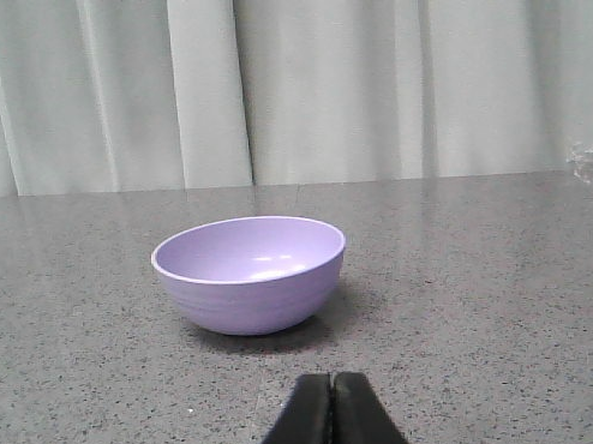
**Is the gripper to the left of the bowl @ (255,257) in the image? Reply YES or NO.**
NO.

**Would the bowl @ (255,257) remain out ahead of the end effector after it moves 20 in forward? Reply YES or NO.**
NO.

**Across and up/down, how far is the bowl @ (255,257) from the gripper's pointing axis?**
2.3 in left, 3.6 in down.

